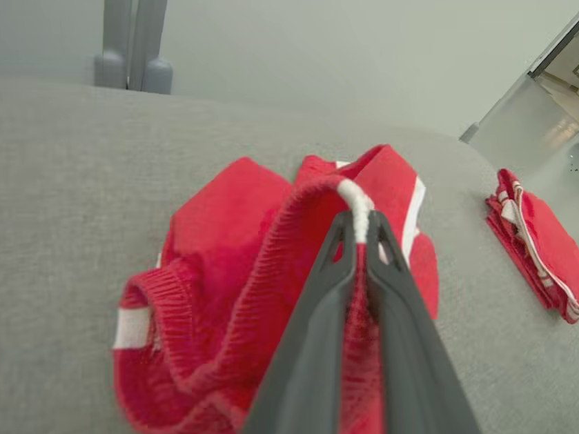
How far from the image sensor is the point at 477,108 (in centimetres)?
94.4

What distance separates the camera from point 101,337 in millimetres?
181

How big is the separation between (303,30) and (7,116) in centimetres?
48.8

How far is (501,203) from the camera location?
1.271ft

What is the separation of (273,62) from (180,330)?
58.3cm

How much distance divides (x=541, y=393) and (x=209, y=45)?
0.645 meters

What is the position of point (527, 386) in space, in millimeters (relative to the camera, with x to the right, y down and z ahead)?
(203, 147, 260)

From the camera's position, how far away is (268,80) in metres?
0.664

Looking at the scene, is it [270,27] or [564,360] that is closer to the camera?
[564,360]

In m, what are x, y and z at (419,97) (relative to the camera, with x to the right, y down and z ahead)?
(0.341, -0.314, 0.829)

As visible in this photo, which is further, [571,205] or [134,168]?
[571,205]

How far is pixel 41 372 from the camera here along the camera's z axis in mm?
165

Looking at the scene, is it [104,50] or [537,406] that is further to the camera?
[104,50]

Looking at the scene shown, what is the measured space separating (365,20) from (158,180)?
1.810 feet

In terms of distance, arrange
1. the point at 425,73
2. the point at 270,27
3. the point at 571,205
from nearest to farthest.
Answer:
the point at 270,27
the point at 425,73
the point at 571,205

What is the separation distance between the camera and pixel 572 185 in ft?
6.327

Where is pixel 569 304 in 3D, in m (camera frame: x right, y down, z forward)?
(0.294, 0.094, 0.310)

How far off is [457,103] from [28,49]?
3.082 feet

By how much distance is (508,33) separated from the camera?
730 millimetres

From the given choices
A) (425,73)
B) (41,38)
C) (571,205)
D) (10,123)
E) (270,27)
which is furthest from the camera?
(571,205)

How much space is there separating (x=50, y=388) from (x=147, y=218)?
10.2 centimetres

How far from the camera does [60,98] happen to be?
0.933 feet

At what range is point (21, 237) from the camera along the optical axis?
0.198 metres
